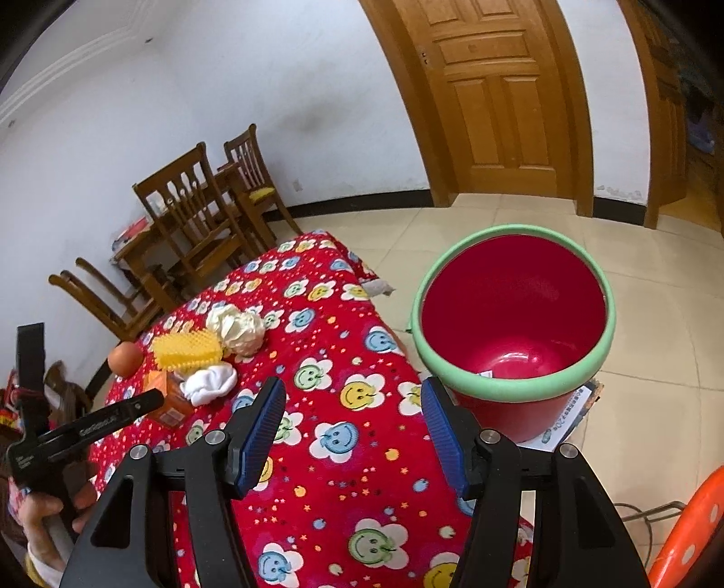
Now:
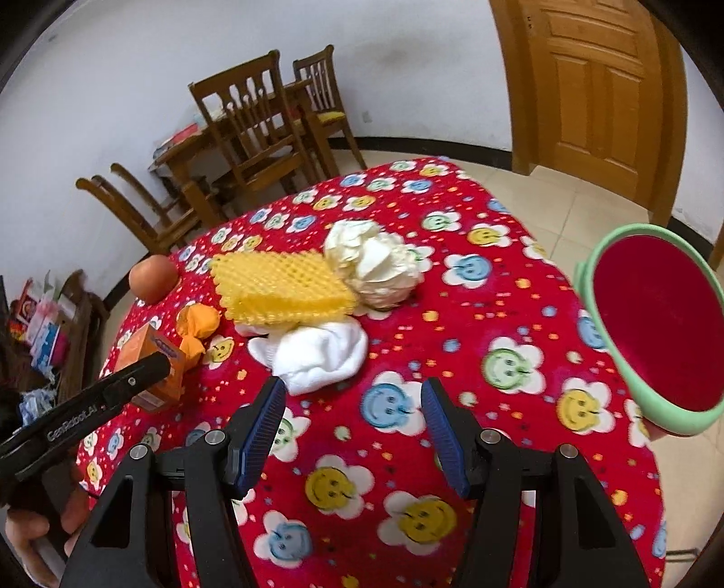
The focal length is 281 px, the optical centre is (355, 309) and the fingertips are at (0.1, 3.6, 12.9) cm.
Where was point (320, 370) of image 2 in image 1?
[205, 390]
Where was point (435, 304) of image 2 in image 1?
[277, 346]
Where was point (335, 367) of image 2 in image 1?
[214, 389]
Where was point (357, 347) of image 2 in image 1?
[229, 378]
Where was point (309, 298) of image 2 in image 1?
[197, 353]
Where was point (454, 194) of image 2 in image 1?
[311, 264]
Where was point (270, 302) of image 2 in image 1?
[177, 358]
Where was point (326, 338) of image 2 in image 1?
[208, 373]
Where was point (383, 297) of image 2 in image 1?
[242, 348]
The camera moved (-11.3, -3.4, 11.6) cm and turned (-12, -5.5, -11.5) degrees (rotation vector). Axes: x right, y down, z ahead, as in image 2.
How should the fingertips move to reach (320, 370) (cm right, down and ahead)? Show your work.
Same point in image 1: (205, 390)
Lens distortion: too large to triangulate
Estimated depth ≈ 14.3 cm
Right of the camera = (x − centre x) × depth / focal length = (320 − 355) × 14.3 / 281 = -1.8 cm
Down from the camera = (y − centre y) × depth / focal length = (370 − 309) × 14.3 / 281 = 3.1 cm
Offset = (right, down, depth) − fingertips = (-1.8, 3.1, 14.3) − (0.1, 3.6, 12.9) = (-1.9, -0.5, 1.4) cm
Between the fingers? maybe
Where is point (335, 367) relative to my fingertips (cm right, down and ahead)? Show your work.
Same point in image 1: (214, 389)
Lens distortion: too large to triangulate
Estimated depth ≈ 14.9 cm
Right of the camera = (x − centre x) × depth / focal length = (335 − 355) × 14.9 / 281 = -1.1 cm
Down from the camera = (y − centre y) × depth / focal length = (367 − 309) × 14.9 / 281 = 3.1 cm
Offset = (right, down, depth) − fingertips = (-1.1, 3.1, 14.9) − (0.1, 3.6, 12.9) = (-1.2, -0.5, 2.0) cm
Between the fingers? no
